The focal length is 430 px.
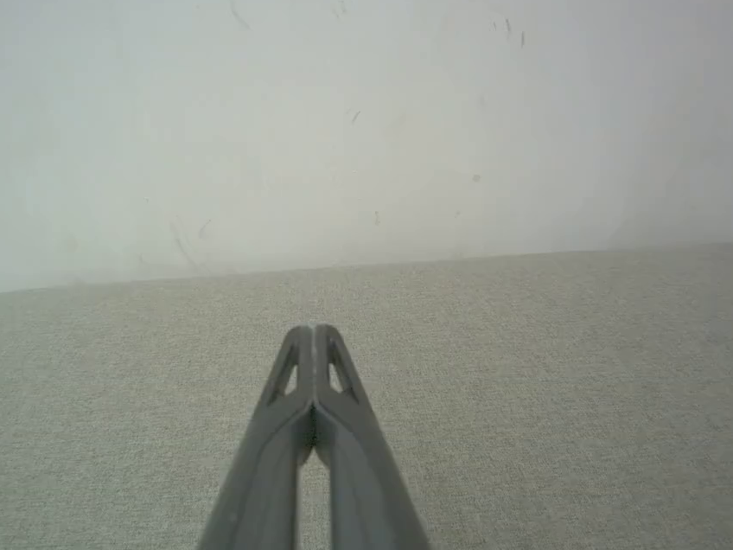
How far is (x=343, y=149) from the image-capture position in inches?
20.09

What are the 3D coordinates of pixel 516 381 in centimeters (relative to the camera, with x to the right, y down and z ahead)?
(9.8, 7.1, 29.0)

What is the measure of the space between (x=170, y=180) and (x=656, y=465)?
1.712 feet

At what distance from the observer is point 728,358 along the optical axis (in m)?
0.318

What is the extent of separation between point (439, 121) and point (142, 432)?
0.438 m

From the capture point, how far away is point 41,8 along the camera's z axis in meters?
0.386

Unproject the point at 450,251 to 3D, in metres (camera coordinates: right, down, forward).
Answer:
(0.115, -0.032, 0.611)

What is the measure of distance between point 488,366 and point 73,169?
503 mm

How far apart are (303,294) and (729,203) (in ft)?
2.061

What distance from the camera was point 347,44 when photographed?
448mm

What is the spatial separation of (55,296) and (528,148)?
55.7 cm

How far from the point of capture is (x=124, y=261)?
1.813ft

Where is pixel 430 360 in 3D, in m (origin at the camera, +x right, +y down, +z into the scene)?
(0.044, 0.061, 0.307)

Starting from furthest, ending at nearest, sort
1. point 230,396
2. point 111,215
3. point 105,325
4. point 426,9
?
point 111,215 > point 426,9 > point 105,325 > point 230,396

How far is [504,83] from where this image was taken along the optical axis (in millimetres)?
493

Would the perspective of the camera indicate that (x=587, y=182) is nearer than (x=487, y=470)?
No

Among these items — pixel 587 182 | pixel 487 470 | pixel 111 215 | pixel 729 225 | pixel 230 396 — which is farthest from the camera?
pixel 729 225

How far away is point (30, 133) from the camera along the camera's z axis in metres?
0.447

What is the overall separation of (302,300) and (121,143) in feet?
0.980

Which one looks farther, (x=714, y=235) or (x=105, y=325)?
(x=714, y=235)

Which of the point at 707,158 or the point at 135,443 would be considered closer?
the point at 135,443

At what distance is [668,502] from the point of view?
22.3 centimetres

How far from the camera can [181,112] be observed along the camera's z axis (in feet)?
1.511
